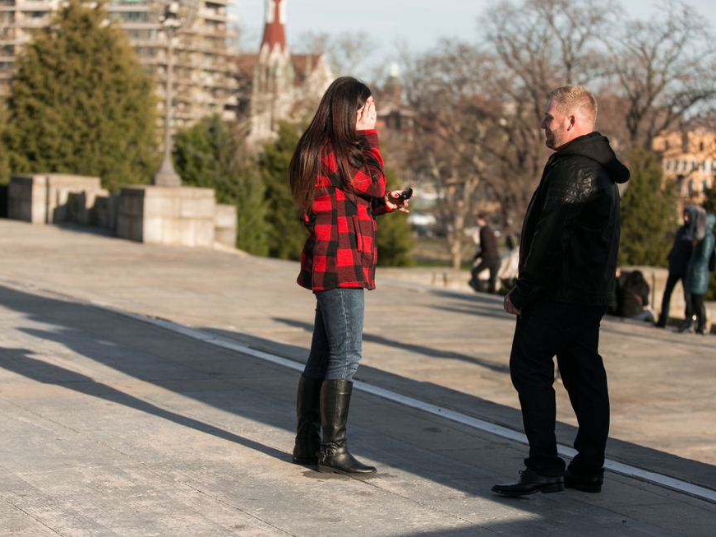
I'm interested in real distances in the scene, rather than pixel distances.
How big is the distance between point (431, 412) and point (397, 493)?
1.89m

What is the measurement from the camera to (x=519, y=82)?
42317 mm

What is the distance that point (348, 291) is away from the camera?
4.31m

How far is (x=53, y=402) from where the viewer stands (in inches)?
218

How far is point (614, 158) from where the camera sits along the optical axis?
432cm

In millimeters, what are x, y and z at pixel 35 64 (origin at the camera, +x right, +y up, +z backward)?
(-9059, 5732, -26872)

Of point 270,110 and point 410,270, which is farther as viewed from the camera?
point 270,110

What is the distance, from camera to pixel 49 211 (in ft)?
72.6

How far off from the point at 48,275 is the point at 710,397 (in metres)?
8.48

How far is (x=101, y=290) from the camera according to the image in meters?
11.3

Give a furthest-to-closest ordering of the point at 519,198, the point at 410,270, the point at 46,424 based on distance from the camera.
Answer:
the point at 519,198
the point at 410,270
the point at 46,424

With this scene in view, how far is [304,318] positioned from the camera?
33.9 ft

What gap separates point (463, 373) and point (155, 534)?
15.5 ft

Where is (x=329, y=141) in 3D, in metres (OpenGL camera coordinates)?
(-0.13, 0.57, -4.31)

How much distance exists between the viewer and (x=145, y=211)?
58.3 ft

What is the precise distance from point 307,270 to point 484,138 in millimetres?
41981

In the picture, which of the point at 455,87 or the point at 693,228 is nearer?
the point at 693,228

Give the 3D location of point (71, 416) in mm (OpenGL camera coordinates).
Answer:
(-1565, -810, -5228)

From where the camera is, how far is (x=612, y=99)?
4375 centimetres

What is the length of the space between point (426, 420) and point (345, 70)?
50751 mm

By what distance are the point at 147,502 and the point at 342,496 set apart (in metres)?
0.82

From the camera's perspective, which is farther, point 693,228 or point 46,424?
point 693,228

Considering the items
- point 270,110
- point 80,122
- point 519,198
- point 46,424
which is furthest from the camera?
point 270,110
